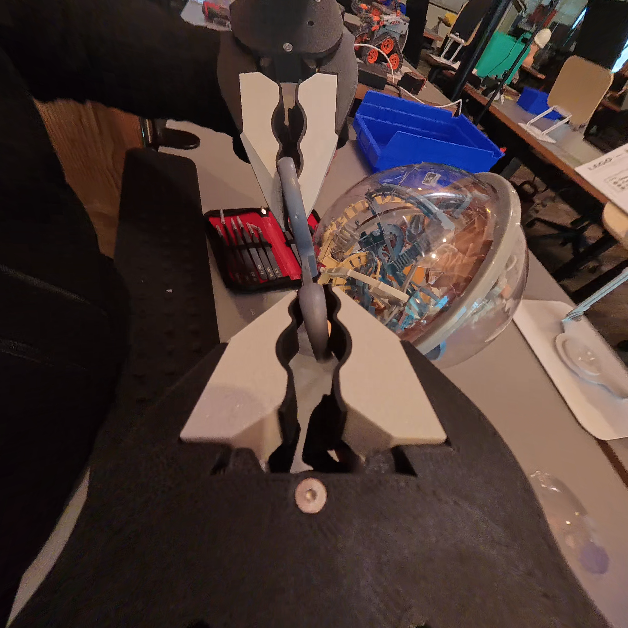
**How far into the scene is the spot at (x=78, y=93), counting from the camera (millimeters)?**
I'd estimate 279 millimeters.

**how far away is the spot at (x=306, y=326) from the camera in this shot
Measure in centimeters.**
The depth is 11.2 centimeters.

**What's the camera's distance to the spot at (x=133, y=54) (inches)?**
The depth is 9.9 inches.

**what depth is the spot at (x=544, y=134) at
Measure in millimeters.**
Roughly 1622 millimeters.

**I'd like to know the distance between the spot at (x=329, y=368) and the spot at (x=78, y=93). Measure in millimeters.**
About 402 millimeters apart.

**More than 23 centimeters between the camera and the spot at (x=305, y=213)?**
no

